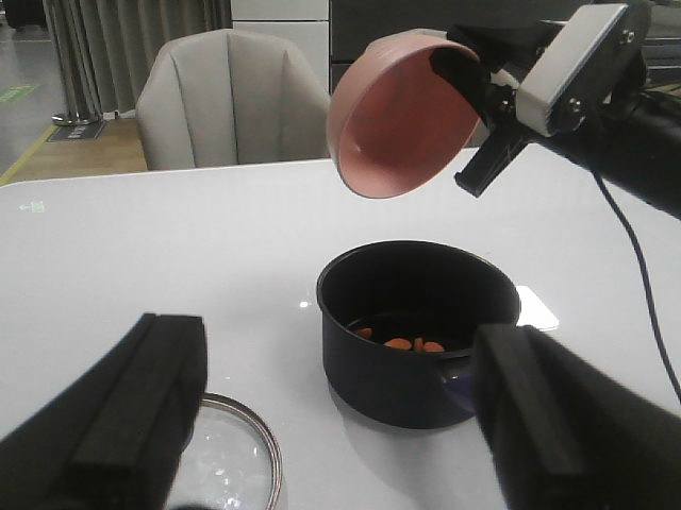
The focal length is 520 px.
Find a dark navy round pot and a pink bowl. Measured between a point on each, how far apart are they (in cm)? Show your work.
Dark navy round pot: pixel (408, 289), depth ~ 53.8 cm
Pink bowl: pixel (400, 122), depth ~ 43.9 cm
Difference in the image plane ~ 15.3 cm
Depth difference = 53.8 - 43.9 = 9.9 cm
Straight-line distance = sqrt(difference in the image plane**2 + depth difference**2) = sqrt(15.3**2 + 9.9**2) = 18.2 cm
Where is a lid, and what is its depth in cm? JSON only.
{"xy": [230, 462], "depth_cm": 39.7}
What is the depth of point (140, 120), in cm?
124.8
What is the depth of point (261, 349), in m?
0.511
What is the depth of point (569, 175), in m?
0.913
